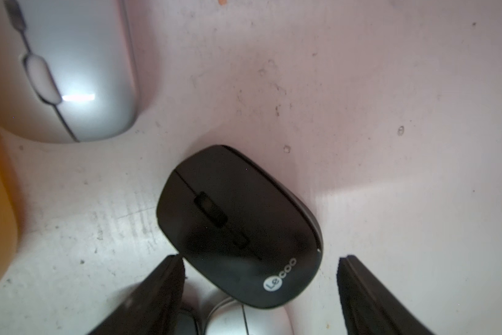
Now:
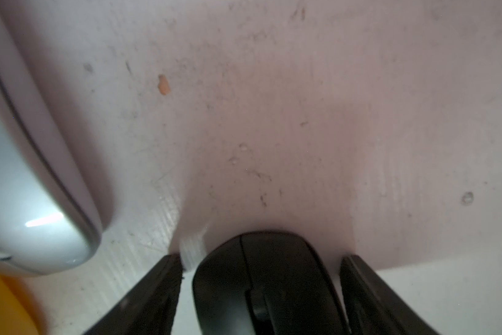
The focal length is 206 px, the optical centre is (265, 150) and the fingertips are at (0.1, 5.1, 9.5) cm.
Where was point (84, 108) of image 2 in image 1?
out of view
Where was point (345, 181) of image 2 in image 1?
[334, 105]
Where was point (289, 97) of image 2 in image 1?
[308, 32]
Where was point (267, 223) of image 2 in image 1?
[277, 131]
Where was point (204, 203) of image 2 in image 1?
[231, 105]
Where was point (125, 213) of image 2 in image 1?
[159, 102]
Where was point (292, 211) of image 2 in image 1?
[296, 123]
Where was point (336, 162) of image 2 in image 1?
[330, 88]
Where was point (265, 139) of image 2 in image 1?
[287, 60]
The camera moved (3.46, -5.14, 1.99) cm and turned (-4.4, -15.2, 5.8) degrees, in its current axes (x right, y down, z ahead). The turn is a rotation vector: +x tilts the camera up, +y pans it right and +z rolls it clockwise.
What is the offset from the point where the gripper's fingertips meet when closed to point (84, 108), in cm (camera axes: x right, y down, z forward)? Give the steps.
Same point in image 1: out of view, so can't triangulate
Depth ≈ 7.6 cm
Right of the camera ≈ -6.7 cm
Down from the camera ≈ -1.4 cm
From the fingertips = (right, down, depth) - fingertips = (-6.7, -1.4, 7.6) - (0.1, 5.1, 9.5) = (-6.8, -6.5, -1.9) cm
Is that point where the fingertips would close? no
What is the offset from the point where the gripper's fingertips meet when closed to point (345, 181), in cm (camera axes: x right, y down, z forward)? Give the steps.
Same point in image 1: (334, 105)
Lens distortion: small
With the camera's turn undone = (334, 105) rotated by (4.4, 15.2, -5.8) degrees = (398, 70)
Parallax in y = 70 - 181 = -111 px
Pixels from centre = 70 - 150 = -80 px
Depth = (focal length · move down - pixels from centre · move ahead) / parallax = (206 · (-5.14) - (-80) · 1.99) / (-111) = (-1058.84 - (-159.2)) / (-111) = -899.64 / (-111) = 8.1 cm
Right of the camera = (x - centre x) · depth / focal length = (345 - 265) · 8.1 / 206 = 3.1 cm
Down from the camera = (y - centre y) · depth / focal length = (181 - 150) · 8.1 / 206 = 1.2 cm
From the fingertips = (right, down, depth) - fingertips = (3.1, 1.2, 8.1) - (0.1, 5.1, 9.5) = (3.0, -3.9, -1.4) cm
Is that point where the fingertips would close? no
